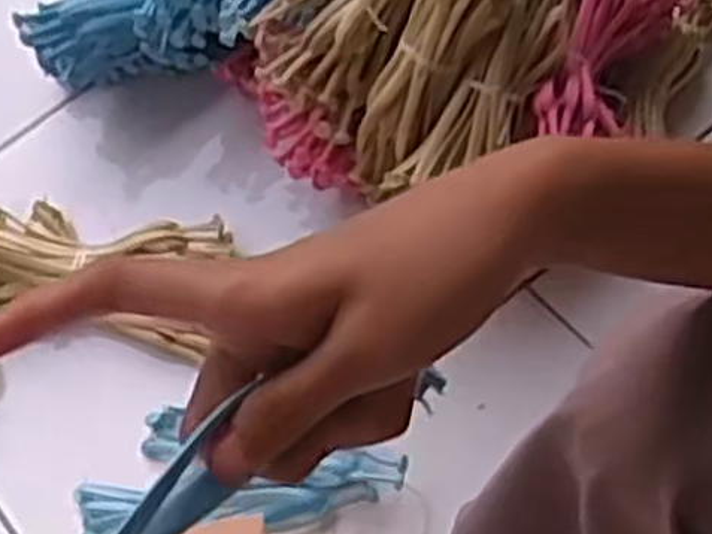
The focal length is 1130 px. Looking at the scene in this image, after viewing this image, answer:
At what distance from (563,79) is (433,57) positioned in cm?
8.9

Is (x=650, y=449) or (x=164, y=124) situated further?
(x=164, y=124)

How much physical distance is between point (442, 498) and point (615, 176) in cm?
47.1

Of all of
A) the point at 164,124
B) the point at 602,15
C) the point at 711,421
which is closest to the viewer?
the point at 711,421

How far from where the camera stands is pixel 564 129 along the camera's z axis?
76.3cm

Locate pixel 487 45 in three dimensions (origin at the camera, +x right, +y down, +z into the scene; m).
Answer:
(0.087, -0.145, 0.749)

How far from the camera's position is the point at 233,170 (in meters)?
1.036

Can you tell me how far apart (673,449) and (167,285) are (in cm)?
16.5

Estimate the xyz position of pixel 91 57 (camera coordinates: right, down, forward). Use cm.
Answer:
(-20.2, -16.0, 90.0)

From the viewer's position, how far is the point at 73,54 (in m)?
0.898

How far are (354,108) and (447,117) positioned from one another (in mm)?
65

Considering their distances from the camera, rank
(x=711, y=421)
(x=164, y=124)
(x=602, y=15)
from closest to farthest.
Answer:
1. (x=711, y=421)
2. (x=602, y=15)
3. (x=164, y=124)

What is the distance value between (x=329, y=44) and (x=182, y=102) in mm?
275

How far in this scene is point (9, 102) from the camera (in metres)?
1.356

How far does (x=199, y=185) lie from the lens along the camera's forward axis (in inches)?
40.53

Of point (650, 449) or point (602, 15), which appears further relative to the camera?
point (602, 15)

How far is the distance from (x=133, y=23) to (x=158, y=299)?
60.6cm

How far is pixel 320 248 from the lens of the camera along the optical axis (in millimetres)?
292

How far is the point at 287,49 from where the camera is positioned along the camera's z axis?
0.777m

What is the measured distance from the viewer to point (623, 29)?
813 millimetres

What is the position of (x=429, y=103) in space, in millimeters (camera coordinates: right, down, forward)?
(50, -110, 767)

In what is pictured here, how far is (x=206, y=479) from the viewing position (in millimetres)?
299
